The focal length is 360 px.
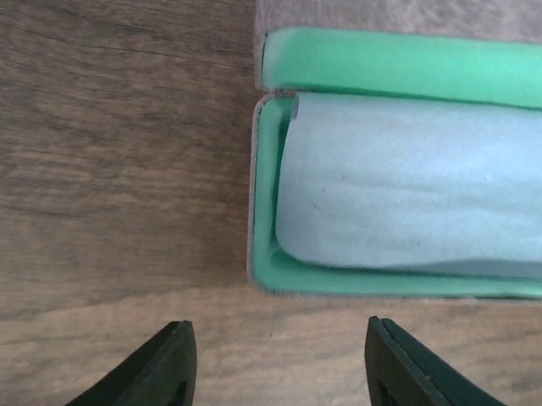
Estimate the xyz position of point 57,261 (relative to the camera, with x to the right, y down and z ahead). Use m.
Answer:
(-0.077, 0.021, 0.131)

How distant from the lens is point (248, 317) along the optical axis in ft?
0.44

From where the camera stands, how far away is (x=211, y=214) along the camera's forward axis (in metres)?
0.13

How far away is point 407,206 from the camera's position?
0.13 meters

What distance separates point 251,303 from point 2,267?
90 mm

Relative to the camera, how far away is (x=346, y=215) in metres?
0.13

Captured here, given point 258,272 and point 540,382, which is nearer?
point 258,272

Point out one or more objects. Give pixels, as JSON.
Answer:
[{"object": "light blue cloth", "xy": [424, 182]}]

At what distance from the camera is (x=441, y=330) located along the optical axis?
137 millimetres

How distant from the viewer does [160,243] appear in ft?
0.43

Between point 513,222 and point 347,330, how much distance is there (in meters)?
0.07

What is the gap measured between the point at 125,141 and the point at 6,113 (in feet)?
0.14

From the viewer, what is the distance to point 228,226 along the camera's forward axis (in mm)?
134

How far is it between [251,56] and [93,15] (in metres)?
0.06

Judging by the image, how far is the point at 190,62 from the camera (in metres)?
0.13

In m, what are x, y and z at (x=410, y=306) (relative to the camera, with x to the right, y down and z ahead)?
(0.053, 0.040, 0.136)
